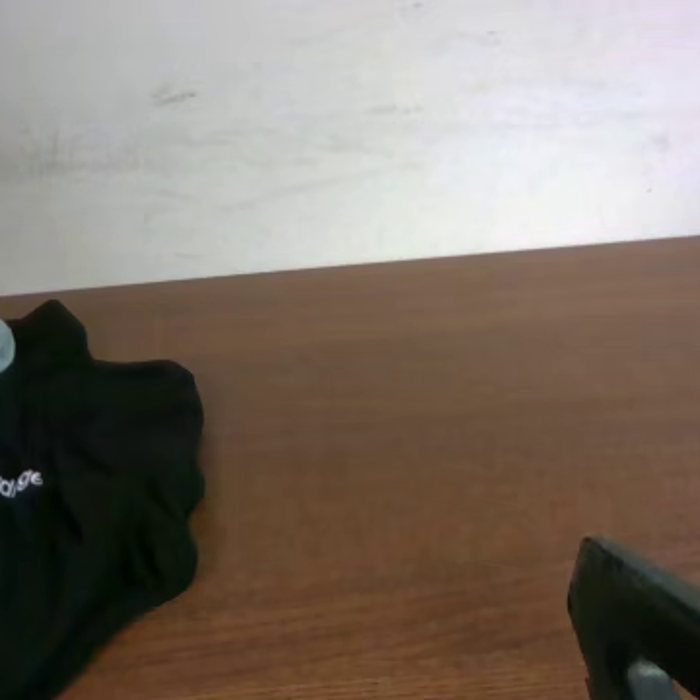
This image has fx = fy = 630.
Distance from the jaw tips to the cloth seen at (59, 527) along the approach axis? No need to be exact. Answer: 0.17 meters
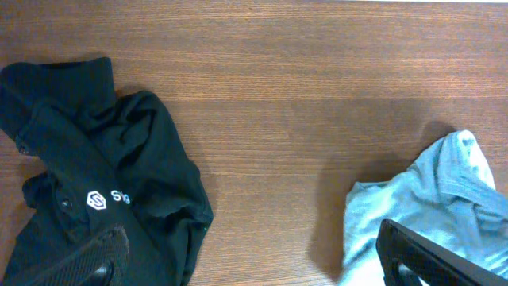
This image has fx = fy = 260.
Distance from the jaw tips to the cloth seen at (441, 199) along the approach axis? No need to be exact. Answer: 0.20 meters
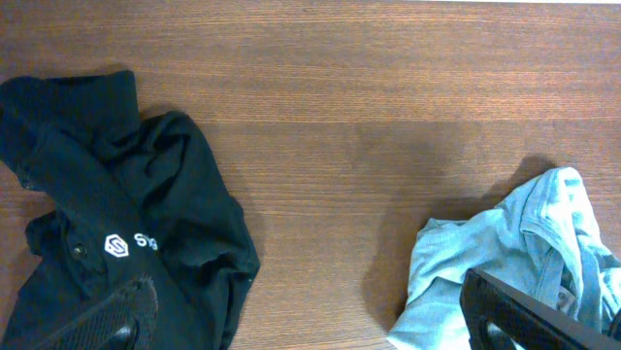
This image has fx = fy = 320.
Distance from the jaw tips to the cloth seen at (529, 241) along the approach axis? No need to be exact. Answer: 0.19 meters
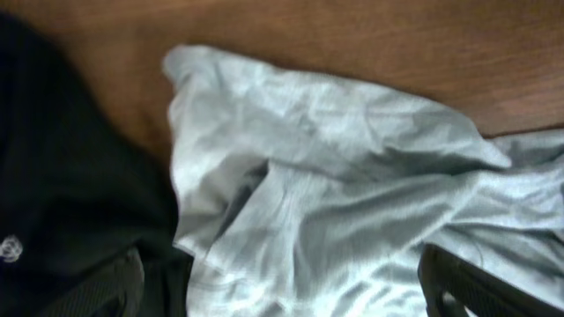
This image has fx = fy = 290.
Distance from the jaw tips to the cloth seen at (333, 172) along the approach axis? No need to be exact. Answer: 0.09 meters
